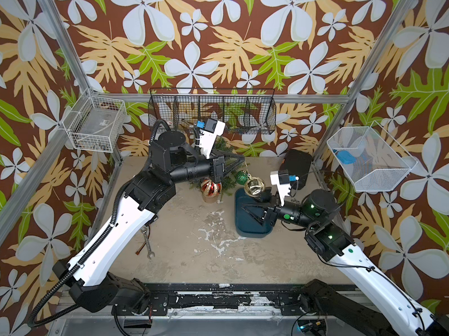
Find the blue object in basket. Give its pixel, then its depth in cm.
(345, 156), 88.0 cm
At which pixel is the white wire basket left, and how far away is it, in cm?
(96, 123), 87.4 cm
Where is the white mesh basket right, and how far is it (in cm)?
(380, 164), 80.1 cm
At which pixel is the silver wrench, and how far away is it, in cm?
(143, 230), 94.1 cm
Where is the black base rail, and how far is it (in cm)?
(228, 298), 77.4 cm
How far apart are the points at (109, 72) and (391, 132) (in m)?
1.134
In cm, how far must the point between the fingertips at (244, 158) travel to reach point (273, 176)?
9.4
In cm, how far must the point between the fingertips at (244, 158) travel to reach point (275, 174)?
9.6
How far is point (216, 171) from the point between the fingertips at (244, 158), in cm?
10.3
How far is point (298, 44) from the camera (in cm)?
79.8
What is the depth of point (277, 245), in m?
0.909
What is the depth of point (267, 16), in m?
0.727
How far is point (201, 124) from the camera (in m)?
0.467
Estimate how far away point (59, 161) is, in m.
0.761
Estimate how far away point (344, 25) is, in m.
0.755
